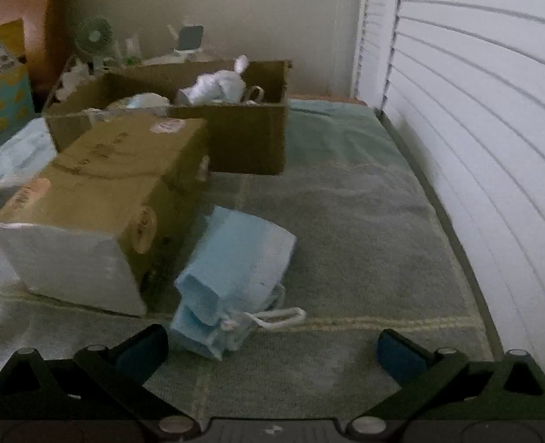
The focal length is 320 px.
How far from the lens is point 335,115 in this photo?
1.253 ft

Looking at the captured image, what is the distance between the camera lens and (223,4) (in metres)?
0.79

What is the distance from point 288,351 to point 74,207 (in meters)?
0.12

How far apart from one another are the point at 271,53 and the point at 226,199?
80.0cm

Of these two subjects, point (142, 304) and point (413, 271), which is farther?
point (413, 271)

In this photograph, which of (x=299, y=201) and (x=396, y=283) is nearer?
(x=396, y=283)

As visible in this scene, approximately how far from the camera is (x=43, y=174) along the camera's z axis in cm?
16.2

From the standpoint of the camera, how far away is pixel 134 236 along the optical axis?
0.450 feet

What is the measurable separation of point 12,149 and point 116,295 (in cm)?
39.9

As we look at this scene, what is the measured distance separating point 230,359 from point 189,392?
0.03 metres

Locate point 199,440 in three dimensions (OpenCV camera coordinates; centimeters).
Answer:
(-1.3, 3.9, 4.8)

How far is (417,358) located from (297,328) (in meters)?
0.07

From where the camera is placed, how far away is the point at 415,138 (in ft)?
1.07

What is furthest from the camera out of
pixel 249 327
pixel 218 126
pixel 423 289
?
pixel 218 126

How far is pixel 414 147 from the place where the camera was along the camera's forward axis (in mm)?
331

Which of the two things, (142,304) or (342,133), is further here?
(342,133)

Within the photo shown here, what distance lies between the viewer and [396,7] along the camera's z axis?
13.98 inches

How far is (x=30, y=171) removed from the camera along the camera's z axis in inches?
11.80

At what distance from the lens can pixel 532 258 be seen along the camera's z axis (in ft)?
0.45

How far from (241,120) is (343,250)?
0.12 metres

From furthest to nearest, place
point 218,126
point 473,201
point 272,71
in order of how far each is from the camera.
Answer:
1. point 272,71
2. point 218,126
3. point 473,201

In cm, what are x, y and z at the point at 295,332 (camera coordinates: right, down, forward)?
(1.1, 5.4, 15.2)

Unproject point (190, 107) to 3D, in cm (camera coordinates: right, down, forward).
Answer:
(-6.1, -8.6, 23.1)
